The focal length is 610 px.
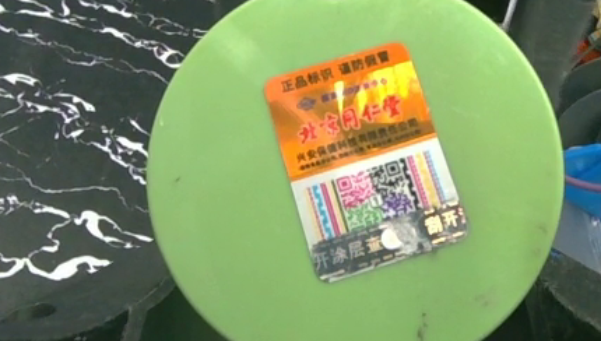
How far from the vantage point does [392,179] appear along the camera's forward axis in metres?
0.071

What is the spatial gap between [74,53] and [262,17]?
57.4cm

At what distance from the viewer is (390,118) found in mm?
72

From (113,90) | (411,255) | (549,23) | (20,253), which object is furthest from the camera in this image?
(113,90)

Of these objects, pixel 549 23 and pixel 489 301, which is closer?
pixel 489 301

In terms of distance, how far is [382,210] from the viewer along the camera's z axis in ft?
0.234

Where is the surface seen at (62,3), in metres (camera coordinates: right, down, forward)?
(-0.240, -0.170, 0.629)

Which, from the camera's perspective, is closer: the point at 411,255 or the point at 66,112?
the point at 411,255

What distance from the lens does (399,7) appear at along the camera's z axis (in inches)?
2.89

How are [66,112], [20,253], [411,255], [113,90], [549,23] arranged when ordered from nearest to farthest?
[411,255]
[549,23]
[20,253]
[66,112]
[113,90]

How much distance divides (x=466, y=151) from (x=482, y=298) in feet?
0.058

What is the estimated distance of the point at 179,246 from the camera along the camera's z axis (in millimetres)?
75

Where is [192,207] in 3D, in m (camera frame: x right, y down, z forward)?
(-0.013, 0.004, 0.075)

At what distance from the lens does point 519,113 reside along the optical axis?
0.070 meters

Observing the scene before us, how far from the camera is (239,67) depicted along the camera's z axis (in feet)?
0.243

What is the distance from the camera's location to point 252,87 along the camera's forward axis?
0.074 metres

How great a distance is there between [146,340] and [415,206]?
0.123 feet

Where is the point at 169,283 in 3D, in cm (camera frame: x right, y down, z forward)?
(-1.8, 1.6, 9.1)

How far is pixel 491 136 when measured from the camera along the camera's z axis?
0.231ft

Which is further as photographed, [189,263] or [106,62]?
[106,62]

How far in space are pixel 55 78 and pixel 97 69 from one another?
4.2cm

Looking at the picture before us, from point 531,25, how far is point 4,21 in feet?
1.838

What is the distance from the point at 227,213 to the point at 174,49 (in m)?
0.620
